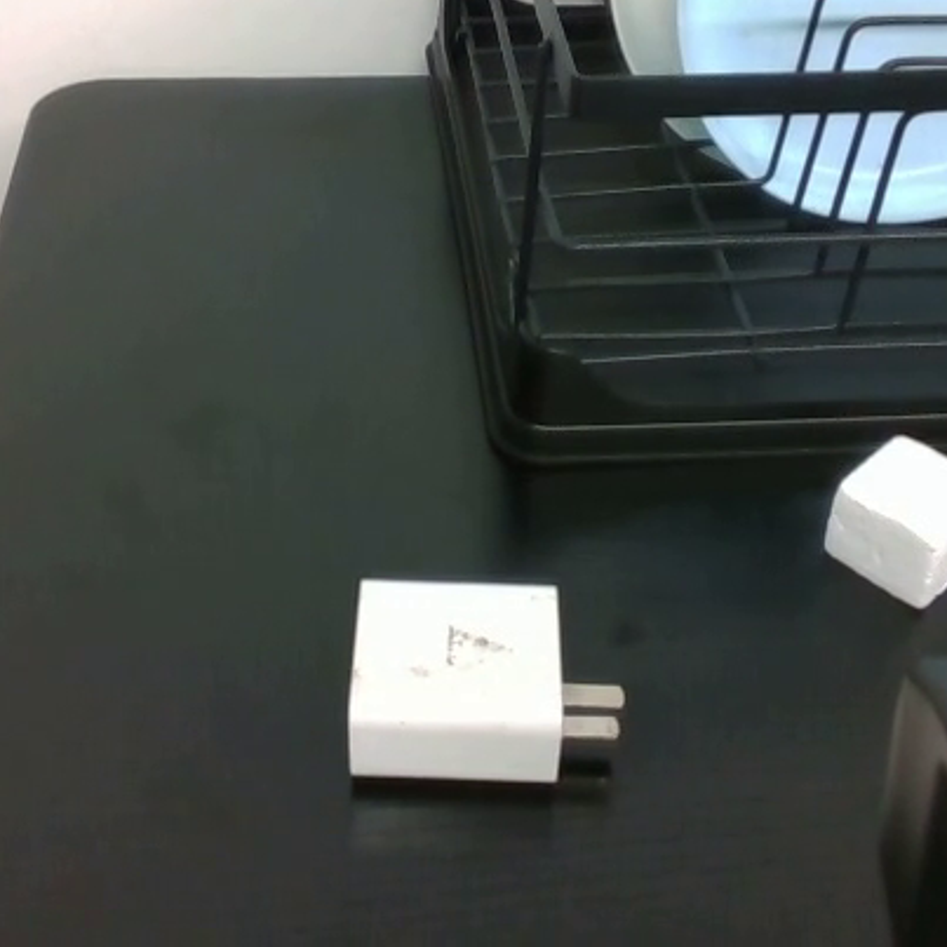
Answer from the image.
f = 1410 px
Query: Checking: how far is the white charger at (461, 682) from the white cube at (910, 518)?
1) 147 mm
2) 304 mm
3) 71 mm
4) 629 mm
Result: 1
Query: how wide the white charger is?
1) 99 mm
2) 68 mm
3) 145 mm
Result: 2
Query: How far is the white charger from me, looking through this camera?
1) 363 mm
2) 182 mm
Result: 1
